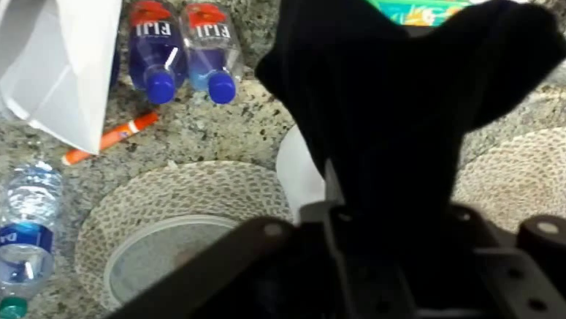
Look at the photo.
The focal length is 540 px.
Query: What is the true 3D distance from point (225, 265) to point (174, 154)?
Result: 24.4in
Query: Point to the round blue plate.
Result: not found
